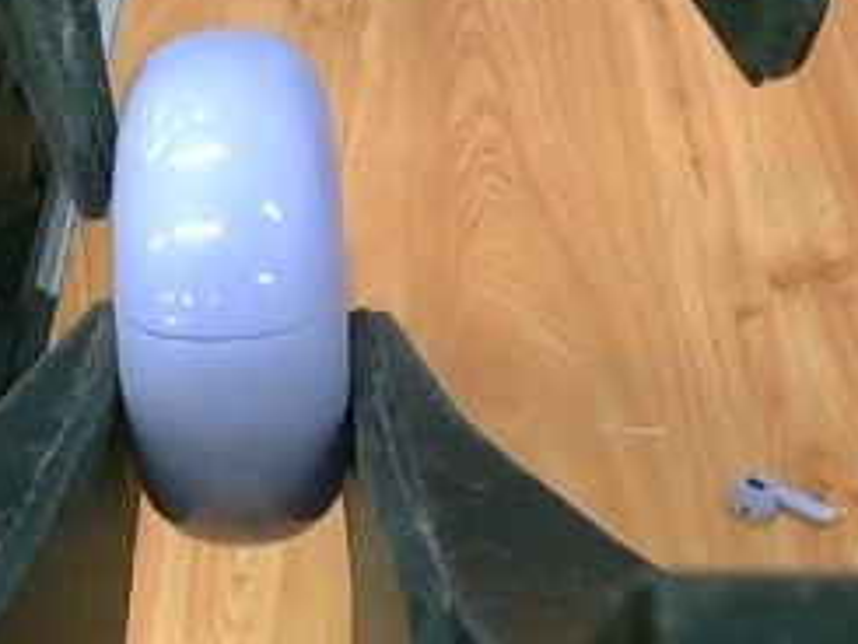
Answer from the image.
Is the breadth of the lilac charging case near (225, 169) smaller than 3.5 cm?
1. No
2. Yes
2.
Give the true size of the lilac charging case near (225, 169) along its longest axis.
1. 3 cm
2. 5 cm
2.
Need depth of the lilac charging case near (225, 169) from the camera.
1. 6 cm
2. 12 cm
2.
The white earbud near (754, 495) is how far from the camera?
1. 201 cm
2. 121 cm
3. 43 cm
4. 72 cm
3.
